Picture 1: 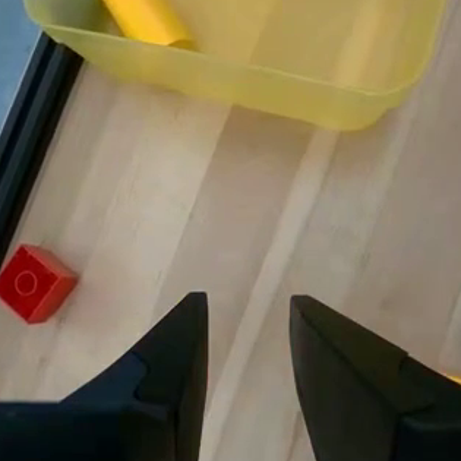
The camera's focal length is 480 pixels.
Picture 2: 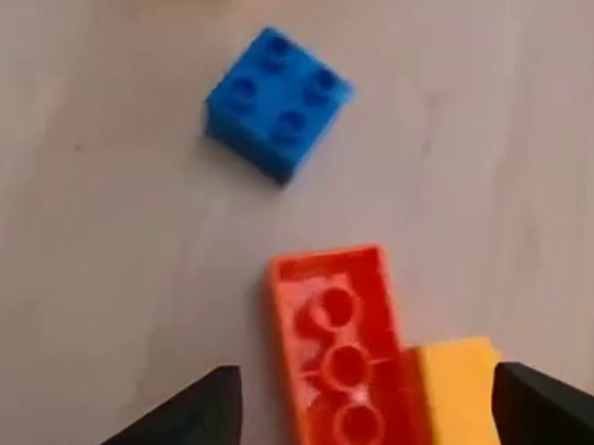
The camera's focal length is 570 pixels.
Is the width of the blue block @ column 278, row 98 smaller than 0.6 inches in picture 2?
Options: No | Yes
No
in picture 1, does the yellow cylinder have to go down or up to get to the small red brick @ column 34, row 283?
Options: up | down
down
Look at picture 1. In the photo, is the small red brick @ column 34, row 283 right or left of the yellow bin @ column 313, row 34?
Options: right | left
left
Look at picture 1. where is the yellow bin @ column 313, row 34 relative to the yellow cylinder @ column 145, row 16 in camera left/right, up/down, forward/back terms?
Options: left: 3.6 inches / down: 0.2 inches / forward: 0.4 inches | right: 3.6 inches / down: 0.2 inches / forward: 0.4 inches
right: 3.6 inches / down: 0.2 inches / forward: 0.4 inches
